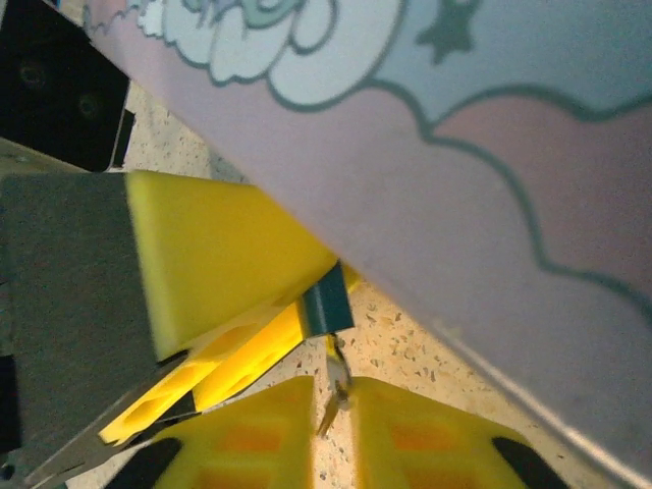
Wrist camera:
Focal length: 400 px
Which of these is closer to the viewer: the point at column 76, row 322 or the point at column 114, row 98? Answer in a sentence.
Answer:
Looking at the point at column 76, row 322 and the point at column 114, row 98, what sits nearer the lens is the point at column 76, row 322.
What distance separates the point at column 266, row 418 from the camera (centimeters)? Answer in a sentence.
Answer:
Relative to the camera, the point at column 266, row 418 sits at a depth of 7.2 centimeters.
Range to the point at column 140, row 328 (centimeters)? Answer in a sentence.
Answer:
Relative to the camera, the point at column 140, row 328 sits at a depth of 6.6 centimeters.
Pick the nearer of the point at column 168, row 395 and the point at column 104, row 146. Answer in a sentence.
Answer:
For the point at column 168, row 395 versus the point at column 104, row 146, closer to the camera is the point at column 168, row 395.
Guess how far the point at column 54, row 73 is from the lens. Answer in centimeters. Answer in a sentence.
Answer:
Looking through the camera, the point at column 54, row 73 is about 11.9 centimeters away.
